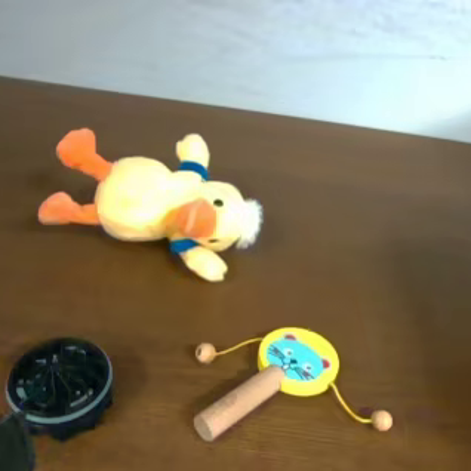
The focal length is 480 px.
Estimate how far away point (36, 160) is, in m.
0.445
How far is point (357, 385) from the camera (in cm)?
29.3
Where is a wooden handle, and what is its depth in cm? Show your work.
Pixel: (225, 412)
Edges: (199, 432), (282, 369)
Size in pixels = √((282 - 199)² + (432 - 369)²) = 104 px
True size ≈ 5.9 cm
Distance = focal length · true size / size in pixels = 480 · 5.9 / 104 = 27.2 cm
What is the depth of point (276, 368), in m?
0.279
